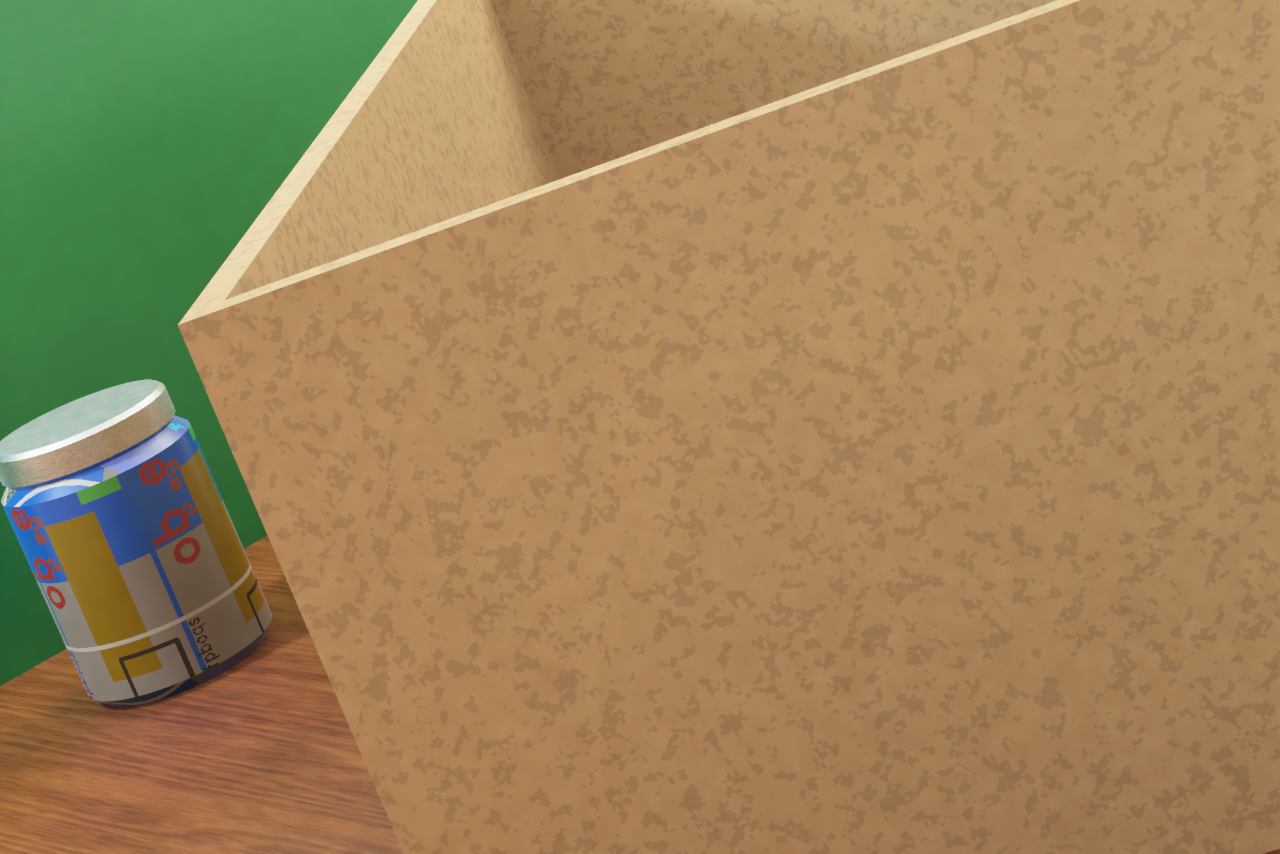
1. Does pixel column 375, row 361 lie beyond 47 cm of the camera? Return a boolean.
True
2. Which one is deeper in the image, the jar at column 131, row 545 or pixel column 401, row 707? Use a full sentence.
Checking pixel column 401, row 707 against the jar at column 131, row 545, the farther from the camera turns out to be the jar at column 131, row 545.
3. distance from camera to pixel column 73, row 481? No need to be exact. Use a full sentence.
Pixel column 73, row 481 has a depth from the camera of 127 cm.
4. From the jar at column 131, row 545, how far is pixel column 145, row 592? No need to be exact. Use a full sentence.
The distance of the jar at column 131, row 545 from pixel column 145, row 592 is about 2 cm.
5. What depth would a depth sensor at the camera report for pixel column 1268, row 493? No need to be exact. Use a full sentence.
From where the picture was taken, pixel column 1268, row 493 is about 79 cm away.
